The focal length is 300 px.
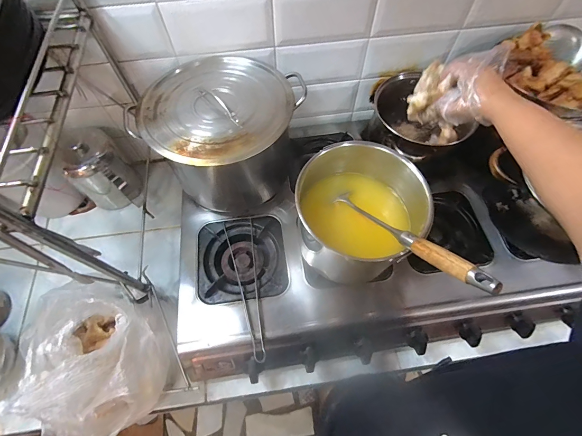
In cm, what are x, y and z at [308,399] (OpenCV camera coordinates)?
(7.0, 73.8, 121.2)

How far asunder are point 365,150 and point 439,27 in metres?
0.360

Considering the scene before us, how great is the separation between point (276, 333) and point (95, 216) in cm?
59.2

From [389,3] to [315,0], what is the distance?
143 millimetres

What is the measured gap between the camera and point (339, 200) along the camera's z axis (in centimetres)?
55.3

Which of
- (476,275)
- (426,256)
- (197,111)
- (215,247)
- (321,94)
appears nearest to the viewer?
(476,275)

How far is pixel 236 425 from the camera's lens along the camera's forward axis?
1.198 m

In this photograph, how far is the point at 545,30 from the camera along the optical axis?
1.944 ft

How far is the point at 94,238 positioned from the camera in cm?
72.7

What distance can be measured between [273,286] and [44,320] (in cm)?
38.4

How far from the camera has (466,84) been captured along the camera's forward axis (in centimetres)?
47.9

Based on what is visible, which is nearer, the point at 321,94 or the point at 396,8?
the point at 396,8

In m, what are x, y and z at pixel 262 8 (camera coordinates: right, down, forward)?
(-0.051, -0.382, 0.545)

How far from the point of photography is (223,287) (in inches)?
23.29

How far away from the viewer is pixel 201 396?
1.957 ft

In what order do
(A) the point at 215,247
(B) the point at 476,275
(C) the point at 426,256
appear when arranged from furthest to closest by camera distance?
(A) the point at 215,247, (C) the point at 426,256, (B) the point at 476,275

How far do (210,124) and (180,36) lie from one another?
0.622ft

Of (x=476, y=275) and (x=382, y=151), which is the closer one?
(x=476, y=275)

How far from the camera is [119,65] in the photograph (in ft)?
1.949

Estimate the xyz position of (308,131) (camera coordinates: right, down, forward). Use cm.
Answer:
(4.6, -22.2, 76.6)

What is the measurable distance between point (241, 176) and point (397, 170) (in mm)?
300

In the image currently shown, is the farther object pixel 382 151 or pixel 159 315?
pixel 159 315

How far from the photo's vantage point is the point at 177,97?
0.557m
